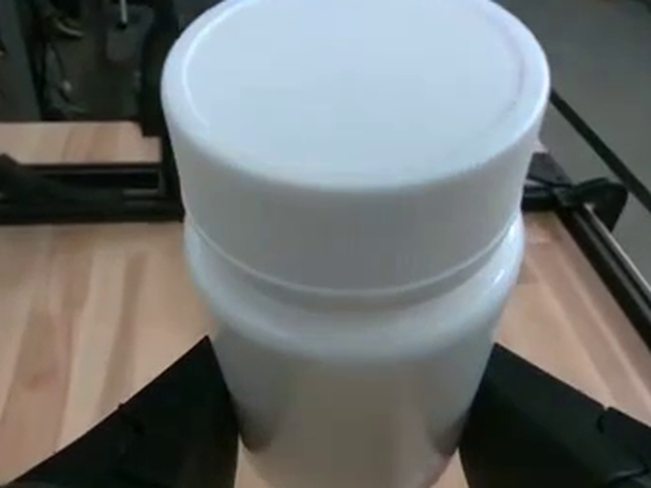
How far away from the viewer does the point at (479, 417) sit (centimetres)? 9.1 centimetres
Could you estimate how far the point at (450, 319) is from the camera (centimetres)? 6.2 centimetres
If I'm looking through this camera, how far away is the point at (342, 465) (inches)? 3.2 inches
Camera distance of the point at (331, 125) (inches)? 2.1 inches
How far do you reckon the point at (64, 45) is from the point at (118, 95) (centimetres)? 53.2 centimetres
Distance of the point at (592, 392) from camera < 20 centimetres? No
